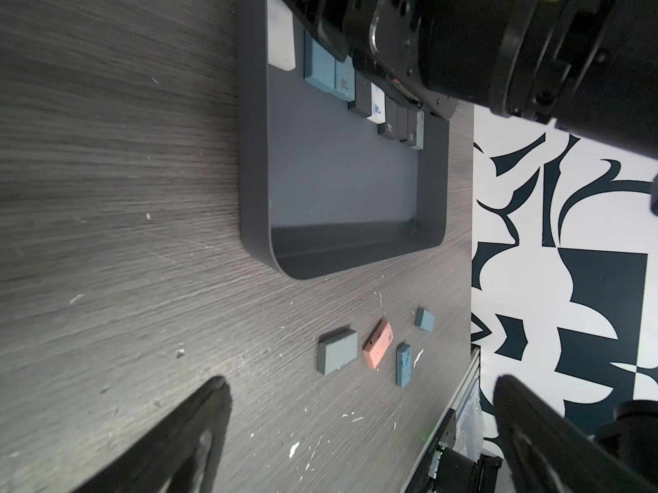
the depth at the point at (632, 264)?
(A) 102.7 cm
(B) 224.3 cm
(C) 47.0 cm
(C) 47.0 cm
How far off is the point at (359, 361) from whoever took this picture?
(A) 103.7 cm
(B) 29.7 cm
(C) 55.5 cm
(B) 29.7 cm
Can you tell me whether the point at (168, 236) or the point at (345, 397) is closer to the camera?
(A) the point at (345, 397)
(B) the point at (168, 236)
(B) the point at (168, 236)
Distance of the point at (47, 370) from the lens?
(A) 21.0 cm
(B) 12.8 cm
(C) 34.5 cm
(B) 12.8 cm
For my depth test, please say which of the point at (85, 117) and the point at (295, 52) is the farther object.
(A) the point at (85, 117)
(B) the point at (295, 52)
(B) the point at (295, 52)
